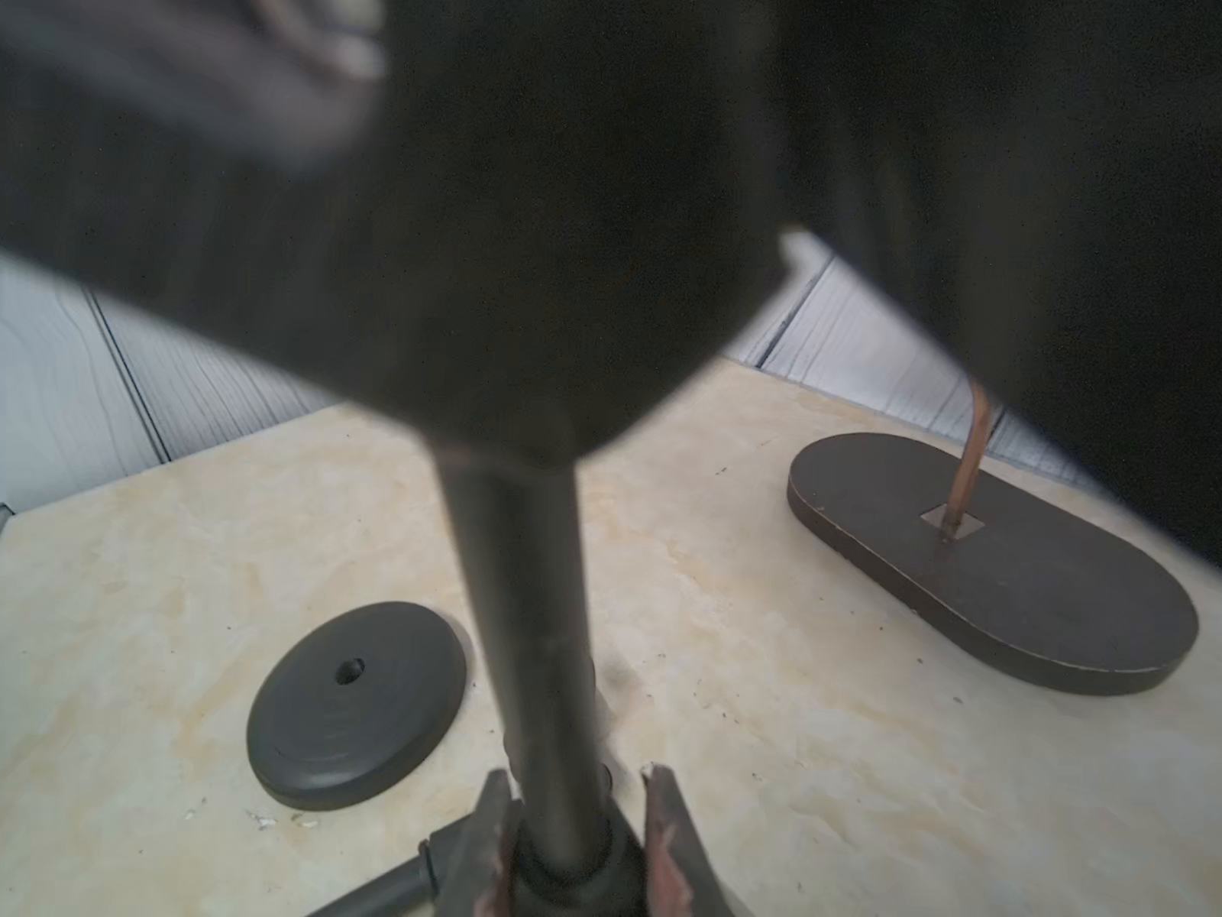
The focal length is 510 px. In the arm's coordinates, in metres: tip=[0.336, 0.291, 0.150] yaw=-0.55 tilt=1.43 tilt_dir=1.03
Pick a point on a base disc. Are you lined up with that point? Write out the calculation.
Base disc: at (356, 704)
Going straight down, the gripper lands: below the picture
Offset right in the picture ~ -0.132 m
Offset up in the picture ~ 0.107 m
Picture right, in the arm's axes = (cos(yaw), sin(yaw)) = (cos(-0.55), sin(-0.55)) = (0.853, -0.523)
Picture up, in the arm's axes = (-sin(yaw), cos(yaw)) = (0.523, 0.853)
Move = offset right * picture right + offset up * picture up = -0.132 * (0.853, -0.523) + 0.107 * (0.523, 0.853) = (-0.057, 0.160) m
Target = tip + move = (0.336, 0.291) + (-0.057, 0.160) = (0.279, 0.451) m
Distance to move = sqrt((-0.057)**2 + 0.160**2) = 0.170 m
Lined up (within 0.02 m)? 0.170 >= 0.02, so no
